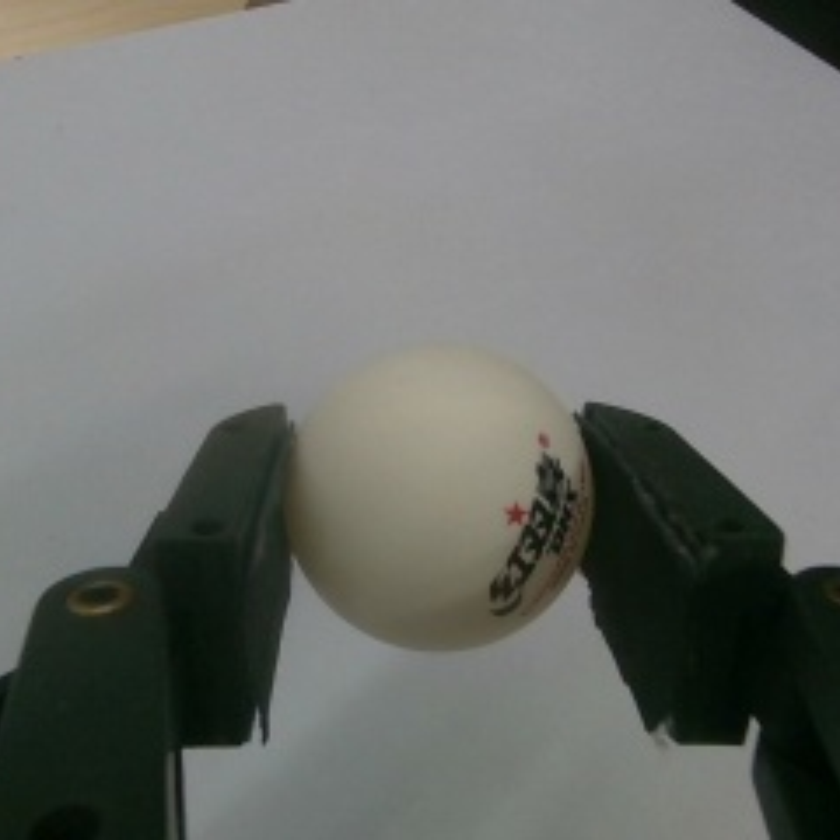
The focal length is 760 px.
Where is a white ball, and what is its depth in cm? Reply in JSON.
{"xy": [439, 481], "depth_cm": 7.1}
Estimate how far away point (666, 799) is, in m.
0.188
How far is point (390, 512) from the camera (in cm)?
7.2
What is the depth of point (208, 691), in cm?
7.3
